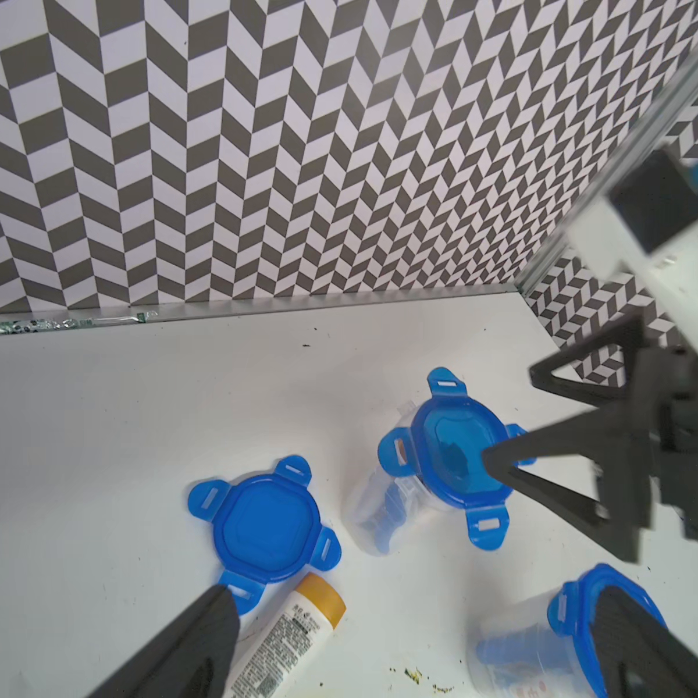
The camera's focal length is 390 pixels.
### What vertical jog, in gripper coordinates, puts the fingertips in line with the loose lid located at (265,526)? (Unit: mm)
Go 169 mm down.

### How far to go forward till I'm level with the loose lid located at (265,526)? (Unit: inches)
7.0 in ahead.

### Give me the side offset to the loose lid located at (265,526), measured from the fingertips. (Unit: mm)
Estimate: 111 mm to the left.

